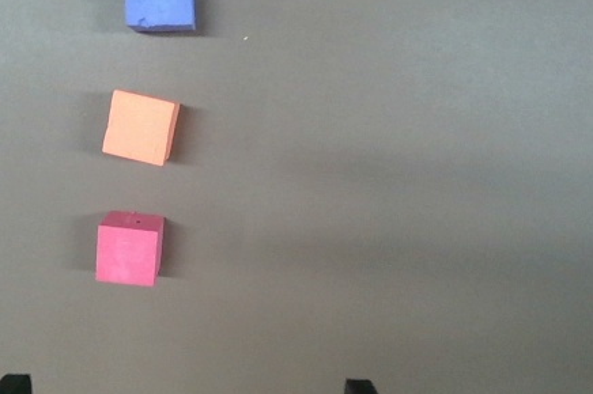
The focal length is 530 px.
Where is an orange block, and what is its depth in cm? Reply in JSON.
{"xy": [140, 129], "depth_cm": 49.6}
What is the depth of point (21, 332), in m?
0.610
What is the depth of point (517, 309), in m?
0.608
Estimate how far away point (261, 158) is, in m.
0.566
